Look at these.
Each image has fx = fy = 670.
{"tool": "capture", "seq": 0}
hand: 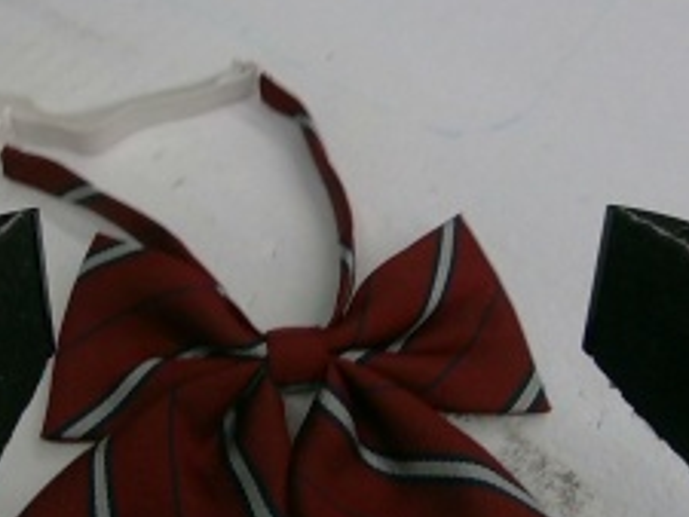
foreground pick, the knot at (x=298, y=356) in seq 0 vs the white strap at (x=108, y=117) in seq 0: The knot
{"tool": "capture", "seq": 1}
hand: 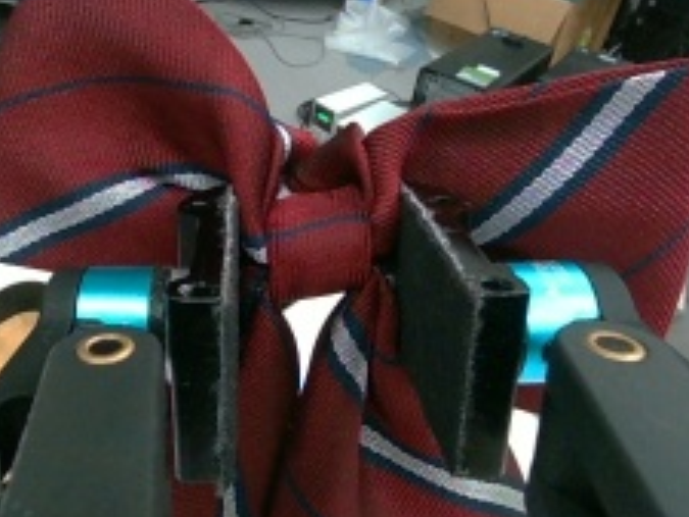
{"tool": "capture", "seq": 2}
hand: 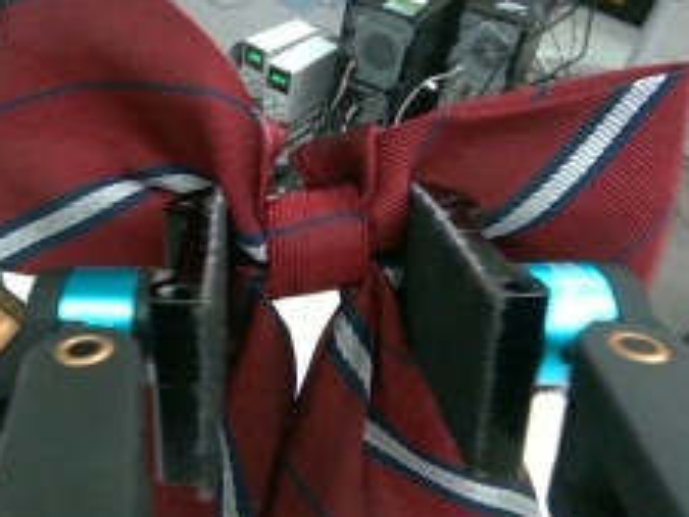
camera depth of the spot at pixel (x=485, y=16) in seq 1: 2.377m
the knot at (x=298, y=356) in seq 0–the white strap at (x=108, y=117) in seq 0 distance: 0.117m
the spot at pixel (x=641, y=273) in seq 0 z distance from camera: 0.098m
